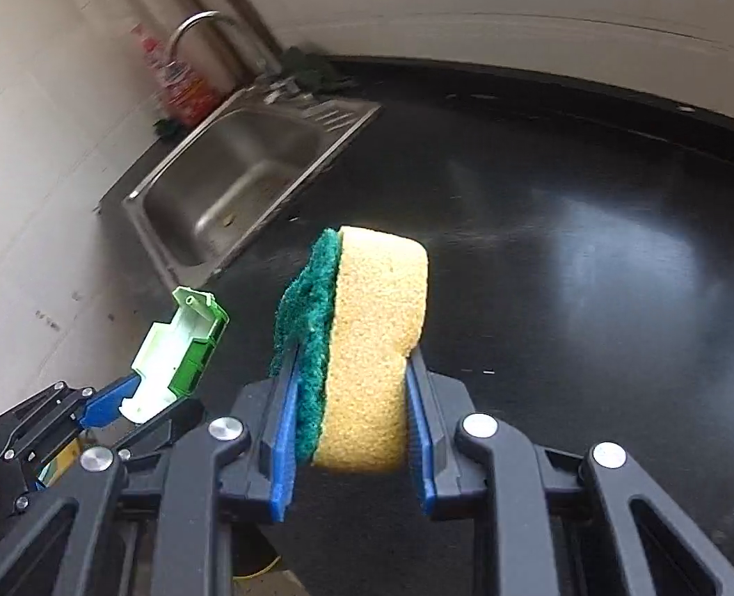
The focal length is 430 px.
Depth of the surface at [101, 250] minus depth of the surface at [401, 570]? Use m. No need to be exact. Leave out the unit.
0.75

Depth of the surface at [220, 84] minus depth of the surface at [435, 215]? Use m. No need to be exact. Leave out the unit.
0.47

Depth of the surface at [61, 313] minus depth of the surface at [293, 520]? Use m. No need to be exact. Leave out the unit.
0.68

Roughly how far is the surface at [435, 215] from the surface at [101, 250] in the actual scene? Use m. No need to be exact. Leave out the unit.
0.99

Tell me how far into the scene the surface at [344, 501] sits, measured from the camera. Use m. No need to be exact. Leave out the unit.
0.30

Estimate the real-world distance between the surface at [61, 313] and the surface at [401, 570]. Use m. No need to be exact. Leave out the unit.
1.16

